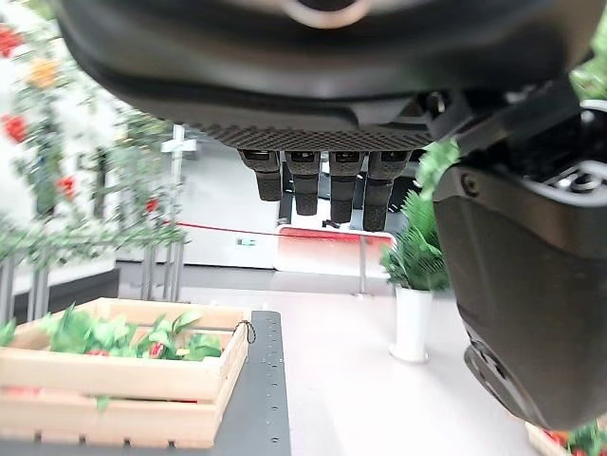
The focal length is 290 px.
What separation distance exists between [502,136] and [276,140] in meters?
0.051

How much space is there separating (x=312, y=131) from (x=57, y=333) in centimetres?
67.0

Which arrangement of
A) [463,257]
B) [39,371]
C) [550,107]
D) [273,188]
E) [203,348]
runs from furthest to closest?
[203,348] → [39,371] → [273,188] → [463,257] → [550,107]

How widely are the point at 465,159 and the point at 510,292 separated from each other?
30 millimetres

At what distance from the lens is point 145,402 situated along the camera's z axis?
1.476 feet

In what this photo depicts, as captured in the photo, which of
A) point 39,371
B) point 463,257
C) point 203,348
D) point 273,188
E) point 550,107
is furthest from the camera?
point 203,348

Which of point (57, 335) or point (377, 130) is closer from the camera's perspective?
point (377, 130)

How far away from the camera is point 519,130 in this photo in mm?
53

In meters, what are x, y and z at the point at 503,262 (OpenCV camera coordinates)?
(0.039, 0.005, 0.061)

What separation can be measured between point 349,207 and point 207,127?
0.127 m

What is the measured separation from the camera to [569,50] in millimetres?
45

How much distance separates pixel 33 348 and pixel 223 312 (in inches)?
14.10

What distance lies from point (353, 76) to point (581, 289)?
0.192 ft

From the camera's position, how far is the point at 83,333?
0.535 m

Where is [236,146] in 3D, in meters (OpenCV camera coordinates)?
(-0.023, -0.026, 0.081)

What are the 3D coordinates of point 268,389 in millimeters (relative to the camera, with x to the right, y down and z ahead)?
(-104, 324, 618)

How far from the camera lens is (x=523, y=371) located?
7.1 centimetres

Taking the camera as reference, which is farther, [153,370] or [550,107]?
[153,370]

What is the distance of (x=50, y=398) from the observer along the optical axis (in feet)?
1.422

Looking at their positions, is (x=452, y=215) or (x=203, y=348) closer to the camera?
(x=452, y=215)

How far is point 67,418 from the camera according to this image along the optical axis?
432 mm

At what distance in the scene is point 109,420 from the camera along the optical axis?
43.9 centimetres

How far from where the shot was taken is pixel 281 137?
2.92 inches
